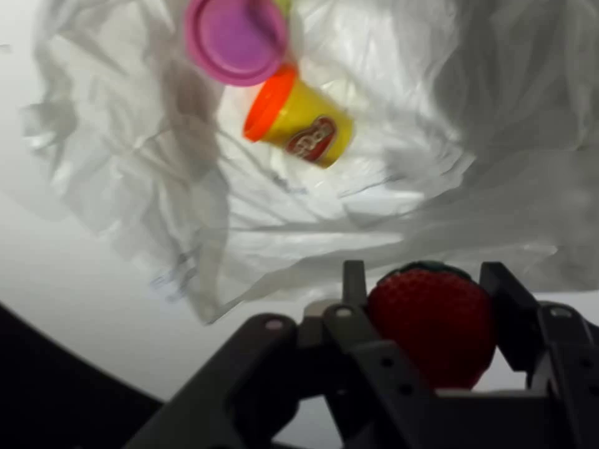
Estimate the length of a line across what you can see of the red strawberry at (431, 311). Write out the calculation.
Physical size ~ 4.1 cm
Opposite edges: (394, 273), (487, 368)
Size in pixels = sqrt((487 - 394)**2 + (368 - 273)**2) = 133 px
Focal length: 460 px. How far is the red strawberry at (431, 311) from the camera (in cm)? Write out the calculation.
Distance = focal length * physical size / size in pixels = 460 * 4.1 / 133 = 14.2 cm
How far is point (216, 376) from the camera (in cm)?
9.8
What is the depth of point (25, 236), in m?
0.40
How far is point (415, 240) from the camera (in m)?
0.31
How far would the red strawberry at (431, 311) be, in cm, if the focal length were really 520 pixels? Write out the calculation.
Distance = focal length * physical size / size in pixels = 520 * 4.1 / 133 = 16.0 cm
